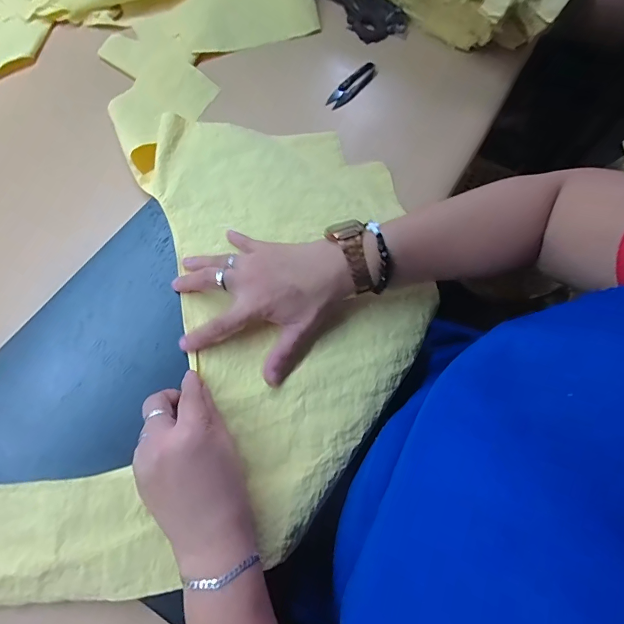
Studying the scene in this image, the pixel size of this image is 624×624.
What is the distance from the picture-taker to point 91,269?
15.12 inches

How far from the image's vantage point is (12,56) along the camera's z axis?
47.2 centimetres

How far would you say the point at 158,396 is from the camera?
306 millimetres

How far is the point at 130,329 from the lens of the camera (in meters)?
0.36

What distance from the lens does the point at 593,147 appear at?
1.23 meters

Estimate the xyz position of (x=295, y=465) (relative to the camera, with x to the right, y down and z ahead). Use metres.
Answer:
(-0.014, 0.130, 0.331)

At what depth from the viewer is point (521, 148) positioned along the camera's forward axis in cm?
127.0

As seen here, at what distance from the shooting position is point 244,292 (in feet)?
1.14

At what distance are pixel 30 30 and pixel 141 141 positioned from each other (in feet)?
0.80

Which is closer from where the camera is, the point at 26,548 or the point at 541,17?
the point at 26,548

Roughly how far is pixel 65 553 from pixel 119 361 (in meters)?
0.15

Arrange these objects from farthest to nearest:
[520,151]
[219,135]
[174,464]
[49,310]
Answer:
1. [520,151]
2. [219,135]
3. [49,310]
4. [174,464]

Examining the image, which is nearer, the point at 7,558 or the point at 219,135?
the point at 7,558

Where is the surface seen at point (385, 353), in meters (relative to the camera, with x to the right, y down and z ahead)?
(0.071, 0.041, 0.380)

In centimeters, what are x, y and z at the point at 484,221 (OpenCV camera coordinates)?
(15.4, -8.1, 34.9)

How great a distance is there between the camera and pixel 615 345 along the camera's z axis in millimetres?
210

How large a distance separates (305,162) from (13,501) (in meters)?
0.43

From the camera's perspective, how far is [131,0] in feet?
1.71

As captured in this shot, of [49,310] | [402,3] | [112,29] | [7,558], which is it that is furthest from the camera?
[402,3]

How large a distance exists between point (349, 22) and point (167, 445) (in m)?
0.60

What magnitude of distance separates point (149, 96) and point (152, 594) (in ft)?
1.67

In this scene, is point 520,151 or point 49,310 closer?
point 49,310

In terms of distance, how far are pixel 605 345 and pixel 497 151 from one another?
1.30 metres
